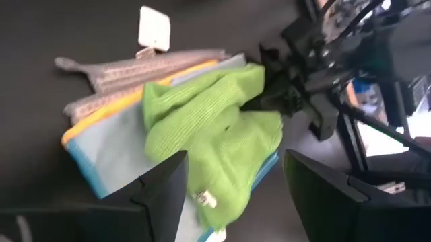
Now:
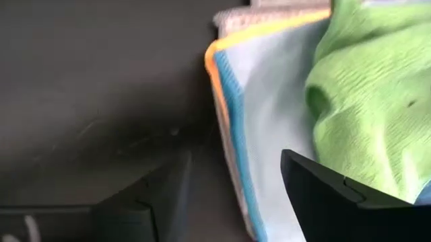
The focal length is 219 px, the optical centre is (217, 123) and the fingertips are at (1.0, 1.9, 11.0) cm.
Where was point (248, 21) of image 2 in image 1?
[94, 106]
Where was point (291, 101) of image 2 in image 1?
[139, 160]
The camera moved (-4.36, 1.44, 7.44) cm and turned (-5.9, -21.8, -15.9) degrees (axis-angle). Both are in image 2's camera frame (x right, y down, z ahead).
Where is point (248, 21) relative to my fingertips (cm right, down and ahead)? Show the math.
Same point in image 1: (94, 106)
Lens distortion: small
Corrected for the turn = (94, 106) rotated by (5.9, 21.8, 15.9) degrees = (197, 67)
Shift in x = 197 - 248 = -51 px
Pixels from centre = 197 - 217 = -20 px
Depth = (focal length * move right - pixels from centre * move ahead) / shift = (219 * (-4.36) - (-20) * 7.44) / (-51) = (-954.84 - (-148.8)) / (-51) = -806.04 / (-51) = 15.8 cm
Right of the camera = (x - centre x) * depth / focal length = (248 - 217) * 15.8 / 219 = 2.2 cm
Down from the camera = (y - centre y) * depth / focal length = (21 - 123) * 15.8 / 219 = -7.4 cm
From the fingertips = (right, down, depth) - fingertips = (2.2, -7.4, 15.8) - (1.0, 1.9, 11.0) = (1.2, -9.3, 4.8) cm
Would closing now pinch that exact spot? no
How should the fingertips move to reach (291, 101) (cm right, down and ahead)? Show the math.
Same point in image 1: (139, 160)
Lens distortion: small
Corrected for the turn = (139, 160) rotated by (5.9, 21.8, 15.9) degrees = (221, 126)
Shift in x = 221 - 291 = -70 px
Pixels from centre = 221 - 217 = 4 px
Depth = (focal length * move right - pixels from centre * move ahead) / shift = (219 * (-4.36) - 4 * 7.44) / (-70) = (-954.84 - 29.76) / (-70) = -984.6 / (-70) = 14.1 cm
Right of the camera = (x - centre x) * depth / focal length = (291 - 217) * 14.1 / 219 = 4.8 cm
Down from the camera = (y - centre y) * depth / focal length = (101 - 123) * 14.1 / 219 = -1.4 cm
From the fingertips = (right, down, depth) - fingertips = (4.8, -1.4, 14.1) - (1.0, 1.9, 11.0) = (3.8, -3.3, 3.1) cm
Would closing now pinch that exact spot? no
